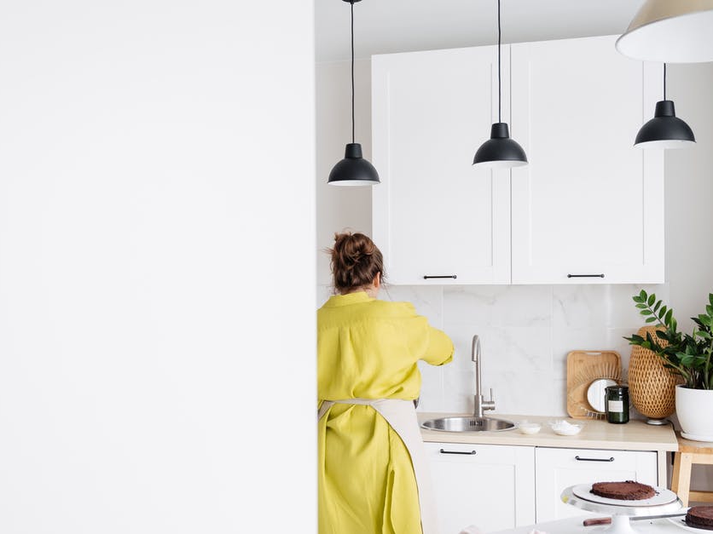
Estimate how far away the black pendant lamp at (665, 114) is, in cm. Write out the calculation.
Endpoints: (663, 63), (663, 148)
Physical size ≈ 24.2 cm
Apparent size = 148 − 63 = 85 px
Focal length ≈ 720 px
Distance from the camera = focal length × physical size / apparent size = 720 × 24.2 / 85 = 205.0 cm
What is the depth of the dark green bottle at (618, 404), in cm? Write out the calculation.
Endpoints: (617, 384), (617, 424)
Physical size ≈ 15.3 cm
Apparent size = 424 − 384 = 40 px
Distance from the camera = focal length × physical size / apparent size = 720 × 15.3 / 40 = 275.4 cm
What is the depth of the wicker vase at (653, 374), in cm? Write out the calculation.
Endpoints: (653, 326), (653, 421)
Physical size ≈ 36.1 cm
Apparent size = 421 − 326 = 95 px
Distance from the camera = focal length × physical size / apparent size = 720 × 36.1 / 95 = 273.6 cm
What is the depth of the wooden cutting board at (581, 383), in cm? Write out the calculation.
Endpoints: (593, 350), (593, 419)
Physical size ≈ 28.3 cm
Apparent size = 419 − 350 = 69 px
Distance from the camera = focal length × physical size / apparent size = 720 × 28.3 / 69 = 295.3 cm
